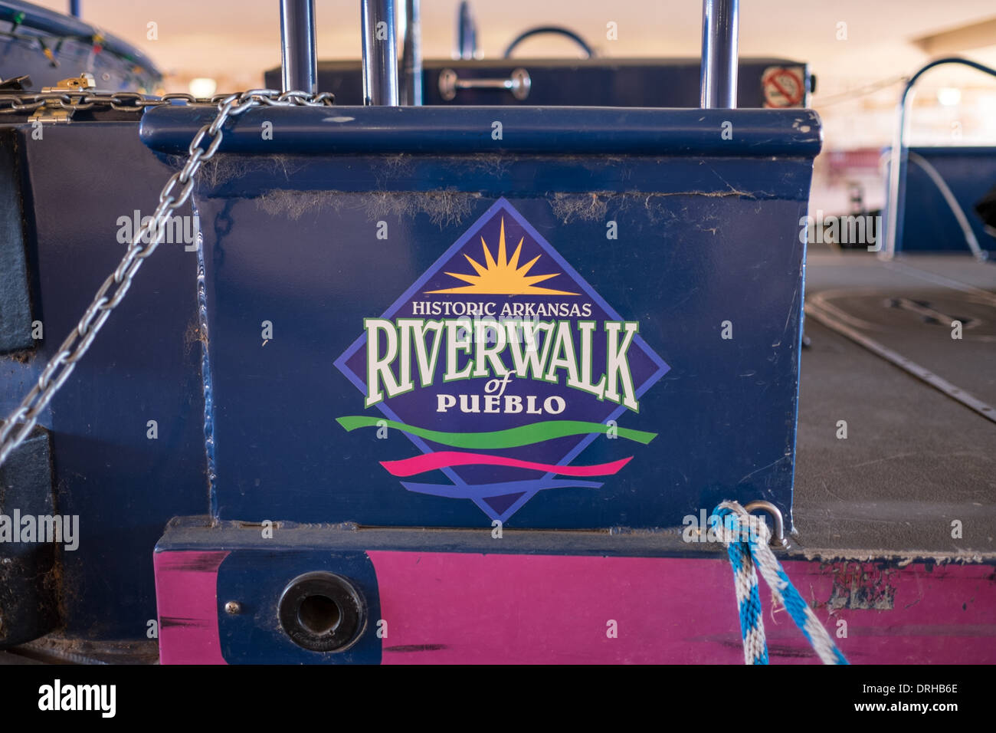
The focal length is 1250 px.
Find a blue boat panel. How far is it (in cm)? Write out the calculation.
Pixel: (576, 222)
Edges: (212, 312), (800, 302)
Apparent size = √((800 − 212)² + (312 − 302)²) = 588 px
Real size ≈ 49.0 cm
Depth = focal length × real size ÷ apparent size = 1250 × 49.0 ÷ 588 = 104.2 cm
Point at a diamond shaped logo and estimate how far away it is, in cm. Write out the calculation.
Pixel: (500, 372)
Edges: (342, 354), (650, 387)
Apparent size = √((650 − 342)² + (387 − 354)²) = 310 px
Real size ≈ 26.0 cm
Depth = focal length × real size ÷ apparent size = 1250 × 26.0 ÷ 310 = 104.8 cm
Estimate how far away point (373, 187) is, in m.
1.033
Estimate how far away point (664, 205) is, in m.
1.027
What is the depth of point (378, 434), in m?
1.062
